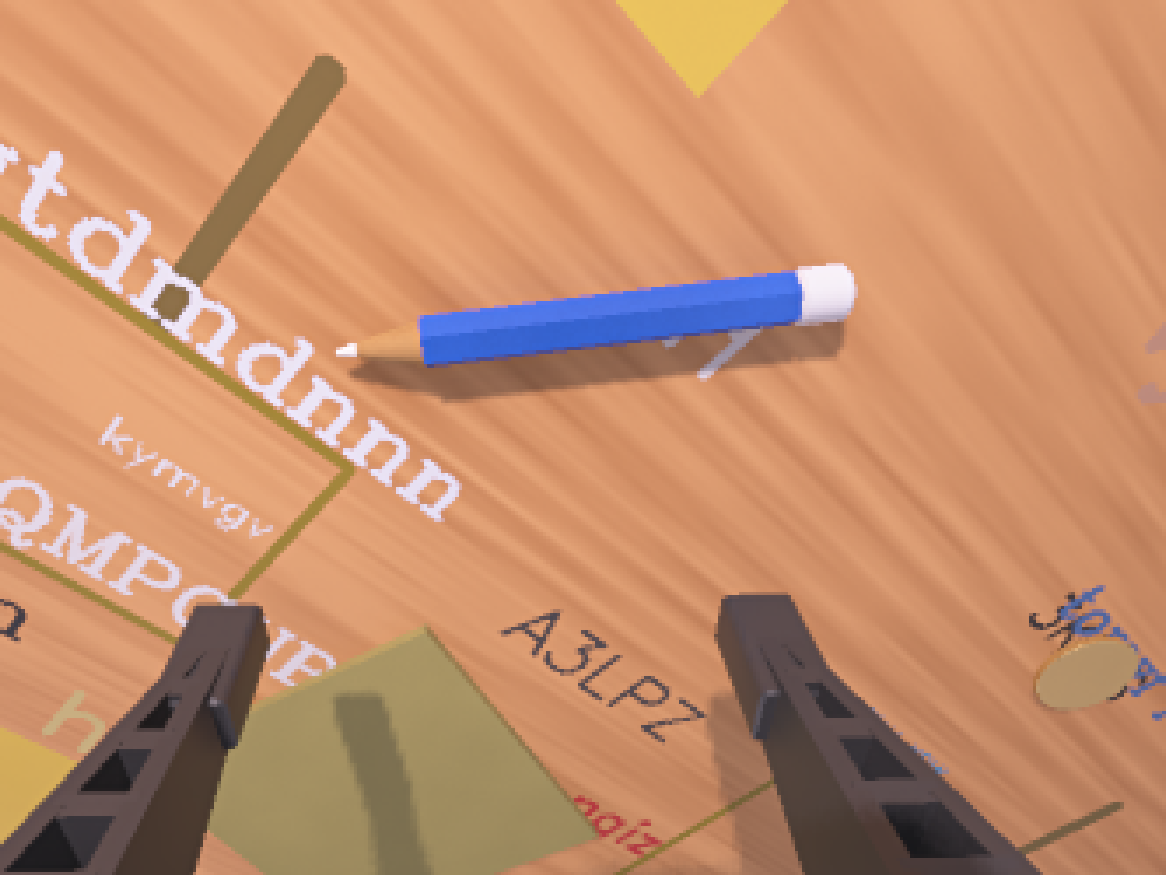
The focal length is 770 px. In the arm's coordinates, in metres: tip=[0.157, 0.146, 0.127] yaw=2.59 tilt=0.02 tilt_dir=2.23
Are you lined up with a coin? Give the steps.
Coin: at (1087, 673)
Going straight down, the gripper lands at: (485, 474)
Error right in the picture ≈ 0.150 m
Error up in the picture ≈ -0.062 m
Picture right, in the arm's axes = (cos(yaw), sin(yaw)) = (cos(2.59), sin(2.59)) = (-0.852, 0.524)
Picture up, in the arm's axes = (-sin(yaw), cos(yaw)) = (-0.524, -0.852)
Move = error right × picture right + error up × picture up = 0.150 × (-0.852, 0.524) + (-0.062) × (-0.524, -0.852) = (-0.095, 0.131) m
Goal = tip + move = (0.157, 0.146) + (-0.095, 0.131) = (0.062, 0.277) m
Distance to move = √((-0.095)² + 0.131²) = 0.162 m
Lined up (within 0.02 m)? 0.162 ≥ 0.02, so no
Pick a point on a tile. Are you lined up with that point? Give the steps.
Tile: at (386, 785)
Going straight down, the gripper lands at: (485, 474)
Error right in the picture ≈ -0.029 m
Error up in the picture ≈ -0.096 m
Picture right, in the arm's axes = (cos(yaw), sin(yaw)) = (cos(2.59), sin(2.59)) = (-0.852, 0.524)
Picture up, in the arm's axes = (-sin(yaw), cos(yaw)) = (-0.524, -0.852)
Move = error right × picture right + error up × picture up = -0.029 × (-0.852, 0.524) + (-0.096) × (-0.524, -0.852) = (0.075, 0.067) m
Goal = tip + move = (0.157, 0.146) + (0.075, 0.067) = (0.232, 0.213) m
Distance to move = √(0.075² + 0.067²) = 0.101 m
Lined up (within 0.02 m)? 0.101 ≥ 0.02, so no
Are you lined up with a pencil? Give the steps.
Pencil: at (618, 320)
Going straight down, the gripper lands at: (485, 474)
Error right in the picture ≈ 0.024 m
Error up in the picture ≈ 0.036 m
Picture right, in the arm's axes = (cos(yaw), sin(yaw)) = (cos(2.59), sin(2.59)) = (-0.852, 0.524)
Picture up, in the arm's axes = (-sin(yaw), cos(yaw)) = (-0.524, -0.852)
Move = error right × picture right + error up × picture up = 0.024 × (-0.852, 0.524) + 0.036 × (-0.524, -0.852) = (-0.039, -0.018) m
Goal = tip + move = (0.157, 0.146) + (-0.039, -0.018) = (0.118, 0.128) m
Distance to move = √((-0.039)² + (-0.018)²) = 0.043 m
Lined up (within 0.02 m)? 0.043 ≥ 0.02, so no
